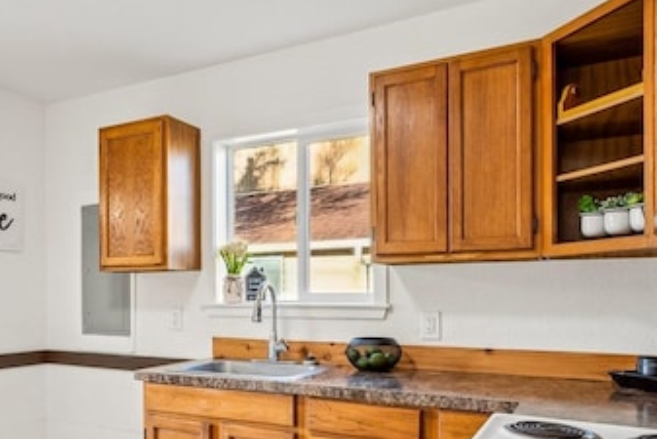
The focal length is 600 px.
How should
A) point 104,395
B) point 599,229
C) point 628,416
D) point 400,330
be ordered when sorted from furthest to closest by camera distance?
point 104,395
point 400,330
point 599,229
point 628,416

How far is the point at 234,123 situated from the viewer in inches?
130

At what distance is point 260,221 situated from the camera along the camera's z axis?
327cm

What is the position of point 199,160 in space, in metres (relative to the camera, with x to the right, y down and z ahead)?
(-0.73, -0.32, 3.32)

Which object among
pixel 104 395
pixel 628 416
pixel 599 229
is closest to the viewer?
pixel 628 416

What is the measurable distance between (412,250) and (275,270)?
91cm

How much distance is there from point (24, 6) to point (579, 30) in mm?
2217

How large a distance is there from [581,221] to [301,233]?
1.32 m

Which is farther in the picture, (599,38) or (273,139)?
(273,139)

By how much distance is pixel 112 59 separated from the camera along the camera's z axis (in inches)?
125

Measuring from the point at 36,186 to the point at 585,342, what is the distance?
322cm

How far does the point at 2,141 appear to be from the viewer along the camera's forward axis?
11.4ft

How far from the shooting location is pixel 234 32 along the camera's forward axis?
298 centimetres

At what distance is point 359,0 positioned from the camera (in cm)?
279

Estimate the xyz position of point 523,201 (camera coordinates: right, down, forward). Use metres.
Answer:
(0.70, -0.05, 2.41)

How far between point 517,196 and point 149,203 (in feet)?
5.75

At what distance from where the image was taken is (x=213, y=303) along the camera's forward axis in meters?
3.20

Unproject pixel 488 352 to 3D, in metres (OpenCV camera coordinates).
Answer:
(0.67, 0.58, 2.66)

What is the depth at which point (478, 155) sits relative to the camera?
8.21ft

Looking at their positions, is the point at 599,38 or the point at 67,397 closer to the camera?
the point at 599,38

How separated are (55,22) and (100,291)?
160cm

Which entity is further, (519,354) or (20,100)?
(20,100)

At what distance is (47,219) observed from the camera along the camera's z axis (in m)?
3.74
